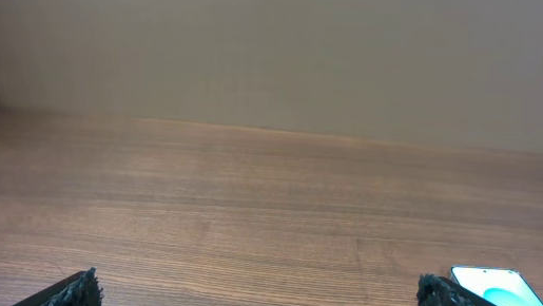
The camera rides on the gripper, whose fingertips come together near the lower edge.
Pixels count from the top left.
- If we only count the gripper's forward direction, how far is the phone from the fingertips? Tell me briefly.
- 6.8 inches in the pointing direction.
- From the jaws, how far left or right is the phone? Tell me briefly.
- Looks like 8.8 inches to the right.
